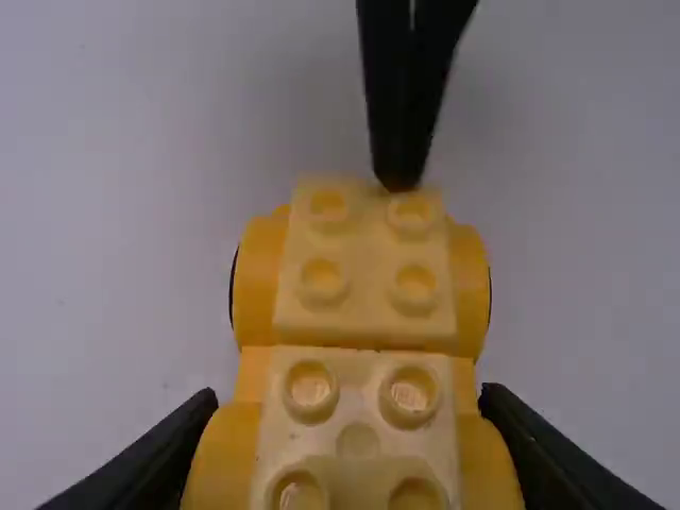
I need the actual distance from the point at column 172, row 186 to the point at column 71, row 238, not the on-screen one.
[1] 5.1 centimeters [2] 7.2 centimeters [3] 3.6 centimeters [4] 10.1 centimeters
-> [3] 3.6 centimeters
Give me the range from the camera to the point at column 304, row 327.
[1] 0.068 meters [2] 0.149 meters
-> [1] 0.068 meters
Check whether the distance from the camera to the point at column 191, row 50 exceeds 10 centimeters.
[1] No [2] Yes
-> [2] Yes
